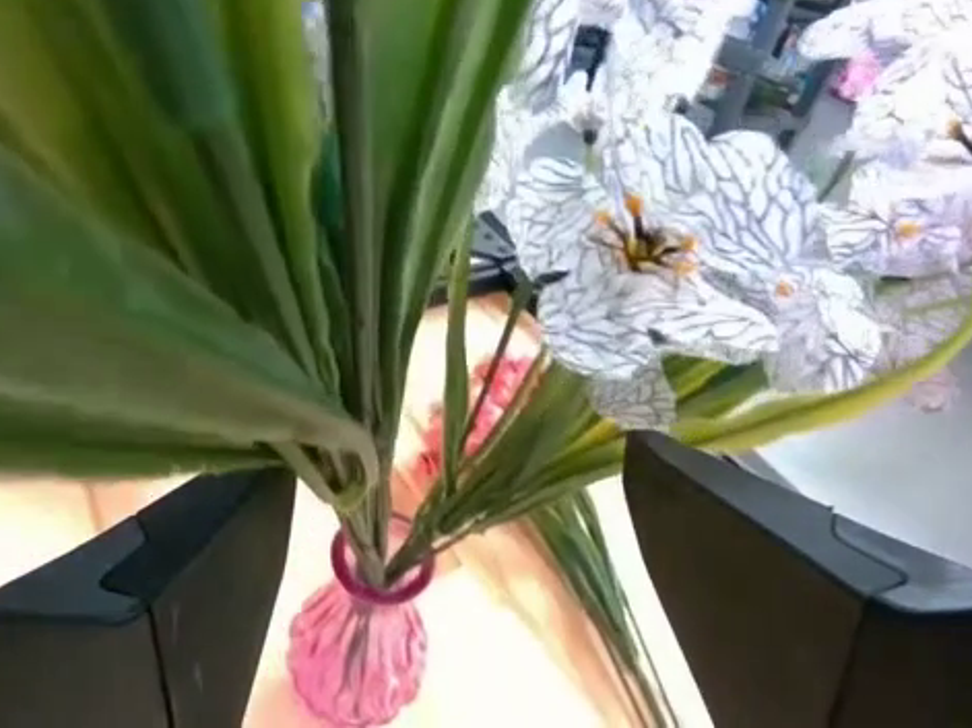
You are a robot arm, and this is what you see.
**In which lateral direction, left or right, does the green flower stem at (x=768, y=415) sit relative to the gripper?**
right

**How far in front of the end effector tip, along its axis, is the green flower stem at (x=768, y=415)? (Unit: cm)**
2

